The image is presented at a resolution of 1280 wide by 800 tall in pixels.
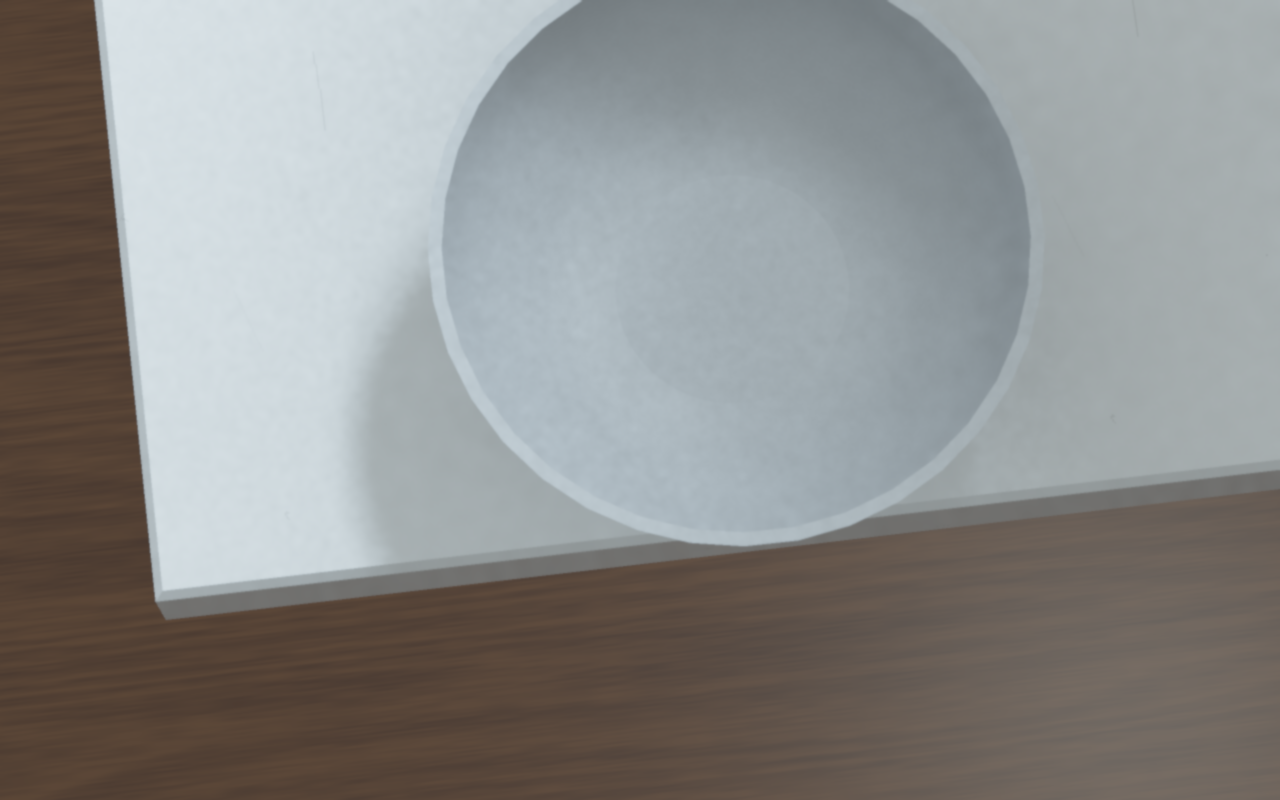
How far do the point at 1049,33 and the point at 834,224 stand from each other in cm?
6.8

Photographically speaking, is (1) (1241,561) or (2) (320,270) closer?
(2) (320,270)

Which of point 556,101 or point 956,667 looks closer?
point 556,101

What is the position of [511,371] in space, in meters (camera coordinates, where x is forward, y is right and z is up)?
(1.129, -0.029, 0.006)

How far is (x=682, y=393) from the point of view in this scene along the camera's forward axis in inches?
45.26

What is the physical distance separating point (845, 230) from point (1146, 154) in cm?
7.2

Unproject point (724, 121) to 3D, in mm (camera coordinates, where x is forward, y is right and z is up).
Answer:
(1159, 19, 64)

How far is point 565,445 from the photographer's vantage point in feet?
3.690

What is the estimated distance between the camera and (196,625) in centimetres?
178.5

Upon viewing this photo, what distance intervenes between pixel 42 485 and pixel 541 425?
2.287 feet

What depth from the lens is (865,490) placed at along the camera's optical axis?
1115 millimetres

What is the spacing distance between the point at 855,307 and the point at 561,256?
68 mm

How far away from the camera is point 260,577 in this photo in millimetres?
1145

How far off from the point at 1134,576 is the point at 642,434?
67.1cm

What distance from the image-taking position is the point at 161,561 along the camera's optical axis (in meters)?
1.146

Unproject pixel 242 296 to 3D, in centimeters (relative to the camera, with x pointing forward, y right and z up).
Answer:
(115.8, -9.1, 2.4)

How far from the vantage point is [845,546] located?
179.1 cm

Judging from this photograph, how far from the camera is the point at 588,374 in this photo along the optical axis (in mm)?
1147

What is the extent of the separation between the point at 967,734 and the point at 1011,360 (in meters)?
0.686

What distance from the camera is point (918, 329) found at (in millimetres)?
1145
